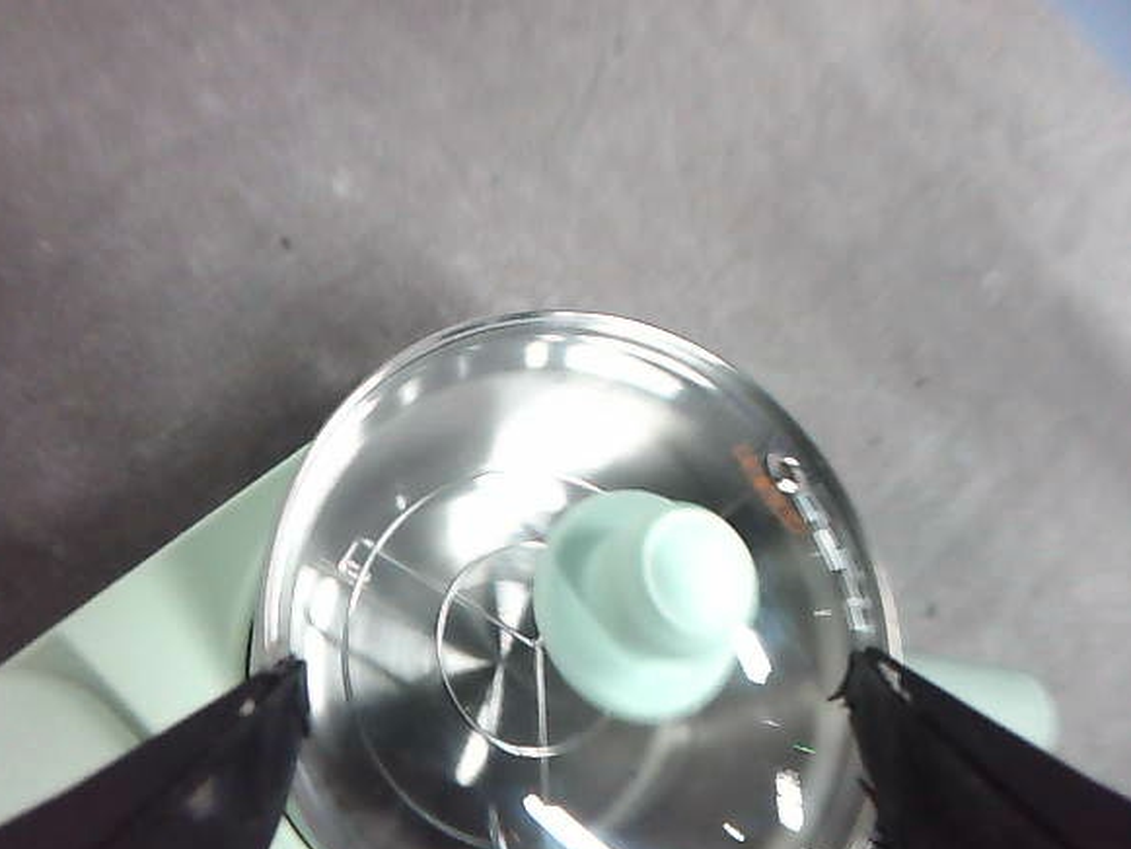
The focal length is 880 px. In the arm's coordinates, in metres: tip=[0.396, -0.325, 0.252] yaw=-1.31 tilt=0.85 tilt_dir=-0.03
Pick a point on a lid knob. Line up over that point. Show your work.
Lid knob: pixel (647, 579)
Going straight down, the gripper lands at: (394, 806)
Gap right in the image ≈ 0.022 m
Gap up in the image ≈ 0.027 m
Image right, in the arm's axes = (cos(yaw), sin(yaw)) = (cos(-1.31), sin(-1.31)) = (0.258, -0.966)
Image up, in the arm's axes = (-sin(yaw), cos(yaw)) = (0.966, 0.258)
Move = gap right × image right + gap up × image up = 0.022 × (0.258, -0.966) + 0.027 × (0.966, 0.258) = (0.032, -0.014) m
Goal = tip + move = (0.396, -0.325) + (0.032, -0.014) = (0.428, -0.339) m
Distance to move = √(0.032² + (-0.014)²) = 0.035 m
Lined up to begin with (within 0.02 m)? 0.035 ≥ 0.02, so no
